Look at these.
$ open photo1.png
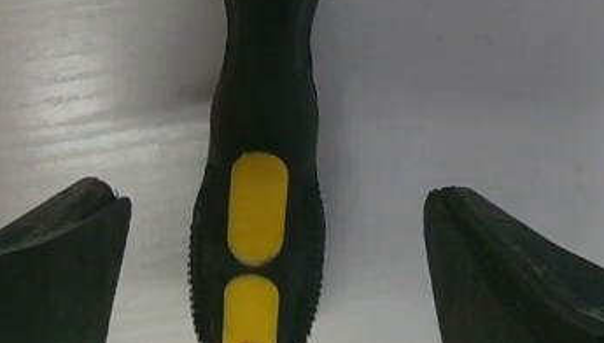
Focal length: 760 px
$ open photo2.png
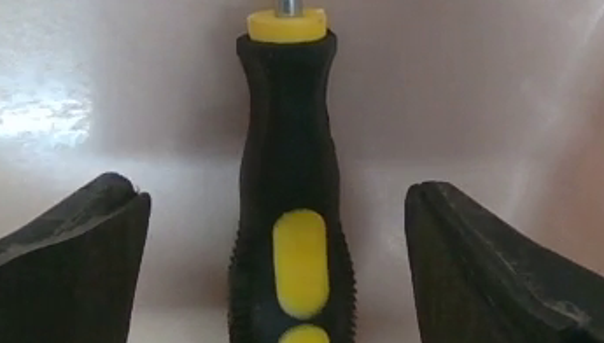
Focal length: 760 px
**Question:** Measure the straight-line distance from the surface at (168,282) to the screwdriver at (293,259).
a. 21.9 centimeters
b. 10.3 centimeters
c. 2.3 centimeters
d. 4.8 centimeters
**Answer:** d.

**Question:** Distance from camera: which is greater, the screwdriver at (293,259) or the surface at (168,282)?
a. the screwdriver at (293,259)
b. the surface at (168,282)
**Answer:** b.

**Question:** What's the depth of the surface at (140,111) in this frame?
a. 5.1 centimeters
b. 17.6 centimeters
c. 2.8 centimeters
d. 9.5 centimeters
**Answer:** b.

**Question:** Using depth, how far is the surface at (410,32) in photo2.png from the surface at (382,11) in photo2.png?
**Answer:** 0.9 centimeters

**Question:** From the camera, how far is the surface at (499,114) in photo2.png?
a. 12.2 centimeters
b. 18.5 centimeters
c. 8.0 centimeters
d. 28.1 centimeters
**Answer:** b.

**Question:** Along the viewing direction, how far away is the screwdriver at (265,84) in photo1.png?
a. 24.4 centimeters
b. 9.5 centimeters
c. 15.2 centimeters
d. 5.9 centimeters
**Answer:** c.

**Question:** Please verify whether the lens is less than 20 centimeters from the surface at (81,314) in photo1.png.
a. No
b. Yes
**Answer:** b.

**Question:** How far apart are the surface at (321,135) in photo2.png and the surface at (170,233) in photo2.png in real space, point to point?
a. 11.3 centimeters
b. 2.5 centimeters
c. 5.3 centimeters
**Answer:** c.

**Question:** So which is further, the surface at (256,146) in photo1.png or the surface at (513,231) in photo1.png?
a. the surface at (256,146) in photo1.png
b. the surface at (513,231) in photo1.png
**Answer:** a.

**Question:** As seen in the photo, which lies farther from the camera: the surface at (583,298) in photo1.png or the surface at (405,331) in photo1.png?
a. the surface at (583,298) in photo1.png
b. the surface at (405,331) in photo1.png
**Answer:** b.

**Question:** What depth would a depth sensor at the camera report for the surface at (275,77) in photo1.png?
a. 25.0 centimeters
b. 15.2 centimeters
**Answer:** b.

